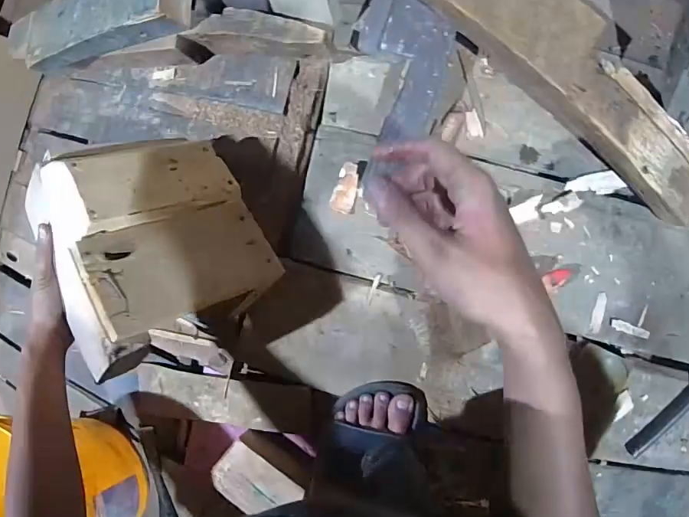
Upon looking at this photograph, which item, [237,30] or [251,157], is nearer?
[237,30]

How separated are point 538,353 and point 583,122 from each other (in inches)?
12.76

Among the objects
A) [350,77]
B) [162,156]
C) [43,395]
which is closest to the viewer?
[43,395]

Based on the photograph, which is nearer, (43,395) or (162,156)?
(43,395)

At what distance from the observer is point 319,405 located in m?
0.609

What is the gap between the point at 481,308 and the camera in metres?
0.271

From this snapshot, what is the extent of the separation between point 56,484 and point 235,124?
20.19 inches

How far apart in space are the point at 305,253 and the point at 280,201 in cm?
7.9

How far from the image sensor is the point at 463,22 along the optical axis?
0.469 m

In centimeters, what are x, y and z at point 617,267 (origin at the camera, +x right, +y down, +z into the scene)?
(35.2, 1.8, 53.1)

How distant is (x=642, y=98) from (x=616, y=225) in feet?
0.553

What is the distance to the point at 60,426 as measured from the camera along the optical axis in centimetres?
40.4

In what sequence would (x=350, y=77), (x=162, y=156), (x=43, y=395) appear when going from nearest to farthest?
(x=43, y=395) → (x=162, y=156) → (x=350, y=77)

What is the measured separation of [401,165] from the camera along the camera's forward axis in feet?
1.089

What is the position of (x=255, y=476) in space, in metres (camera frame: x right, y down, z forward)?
(-0.113, 0.303, 0.594)

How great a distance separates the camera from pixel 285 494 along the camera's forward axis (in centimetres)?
58.7

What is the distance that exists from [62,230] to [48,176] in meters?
0.064

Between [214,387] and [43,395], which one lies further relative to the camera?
[214,387]

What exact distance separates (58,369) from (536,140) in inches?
24.72

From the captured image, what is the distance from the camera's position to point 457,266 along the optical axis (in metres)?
0.273

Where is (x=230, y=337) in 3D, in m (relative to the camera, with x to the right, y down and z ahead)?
(-0.157, 0.112, 0.642)

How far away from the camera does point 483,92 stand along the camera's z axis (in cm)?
55.2

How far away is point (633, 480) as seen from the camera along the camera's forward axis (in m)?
0.521
